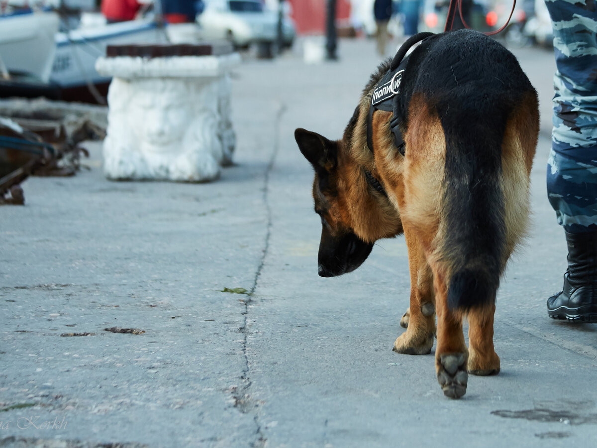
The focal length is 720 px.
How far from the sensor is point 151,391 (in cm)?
228

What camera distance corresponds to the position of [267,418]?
2098 millimetres

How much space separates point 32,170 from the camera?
588 cm

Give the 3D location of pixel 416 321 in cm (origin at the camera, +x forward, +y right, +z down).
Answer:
(266, 44, 36)

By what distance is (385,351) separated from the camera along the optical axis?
272 centimetres

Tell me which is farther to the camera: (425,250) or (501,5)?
(501,5)

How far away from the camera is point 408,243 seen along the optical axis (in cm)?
263

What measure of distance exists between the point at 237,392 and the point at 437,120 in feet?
3.56

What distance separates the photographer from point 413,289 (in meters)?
2.66

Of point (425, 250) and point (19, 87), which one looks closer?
point (425, 250)

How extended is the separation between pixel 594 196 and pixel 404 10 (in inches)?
907

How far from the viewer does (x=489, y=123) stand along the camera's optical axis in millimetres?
2244

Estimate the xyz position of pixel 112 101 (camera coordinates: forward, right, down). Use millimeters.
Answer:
(6121, -1591, -1047)

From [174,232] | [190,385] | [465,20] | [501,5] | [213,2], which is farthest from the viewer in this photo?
[501,5]

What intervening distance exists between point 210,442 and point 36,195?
4034 mm

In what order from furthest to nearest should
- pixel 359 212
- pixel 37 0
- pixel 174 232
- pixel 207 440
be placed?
pixel 37 0
pixel 174 232
pixel 359 212
pixel 207 440

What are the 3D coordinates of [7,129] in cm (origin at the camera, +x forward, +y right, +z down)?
(553, -225, -73)

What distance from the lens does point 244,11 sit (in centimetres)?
2577

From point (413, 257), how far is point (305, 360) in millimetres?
543

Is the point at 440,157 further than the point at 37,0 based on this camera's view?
No

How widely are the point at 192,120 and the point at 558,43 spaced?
3.66m

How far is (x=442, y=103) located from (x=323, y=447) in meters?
1.13

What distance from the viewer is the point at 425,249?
92.1 inches
